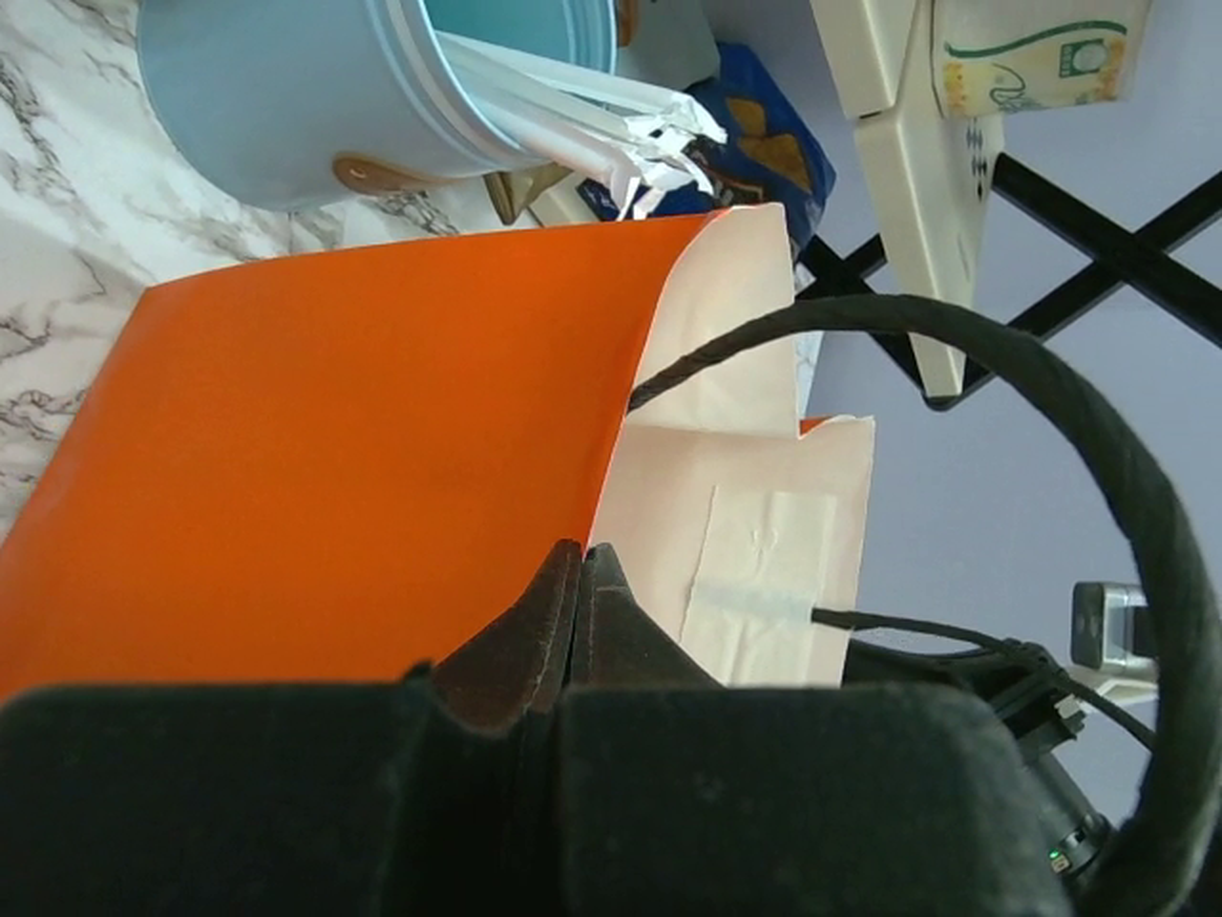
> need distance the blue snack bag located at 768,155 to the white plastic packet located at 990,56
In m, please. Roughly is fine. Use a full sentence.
The blue snack bag located at 768,155 and the white plastic packet located at 990,56 are 0.23 metres apart.
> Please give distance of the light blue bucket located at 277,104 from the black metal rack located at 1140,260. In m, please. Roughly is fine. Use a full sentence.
From the light blue bucket located at 277,104 to the black metal rack located at 1140,260 it is 0.53 metres.
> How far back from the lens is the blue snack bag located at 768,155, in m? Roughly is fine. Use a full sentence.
The estimated depth of the blue snack bag located at 768,155 from the camera is 0.60 metres.
